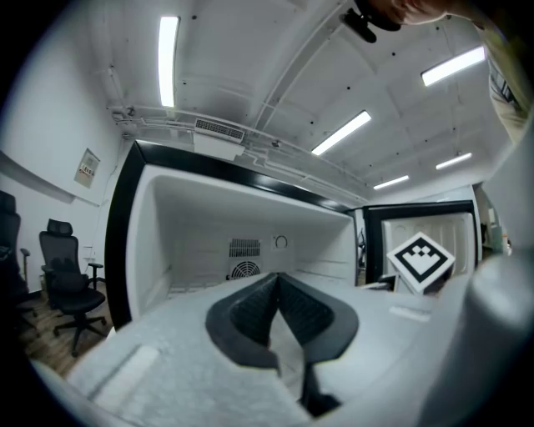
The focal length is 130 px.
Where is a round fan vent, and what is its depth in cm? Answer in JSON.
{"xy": [245, 268], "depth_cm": 31.7}
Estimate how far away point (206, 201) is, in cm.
15.2
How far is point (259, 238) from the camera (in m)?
0.36
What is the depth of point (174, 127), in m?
1.93
